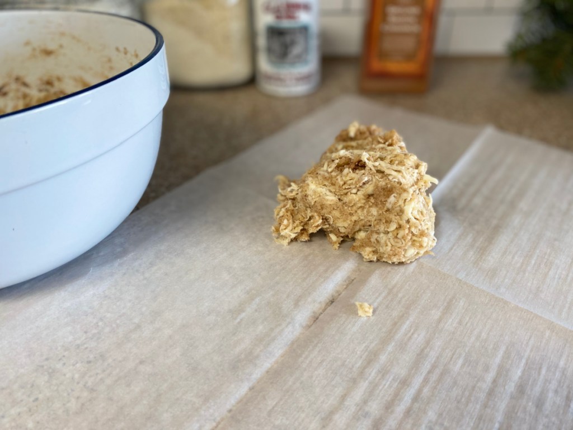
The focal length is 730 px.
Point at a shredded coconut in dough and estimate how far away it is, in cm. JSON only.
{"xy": [361, 197], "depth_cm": 49.0}
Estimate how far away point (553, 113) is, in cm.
69.3
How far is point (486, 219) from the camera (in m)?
0.54
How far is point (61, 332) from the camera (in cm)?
45.5
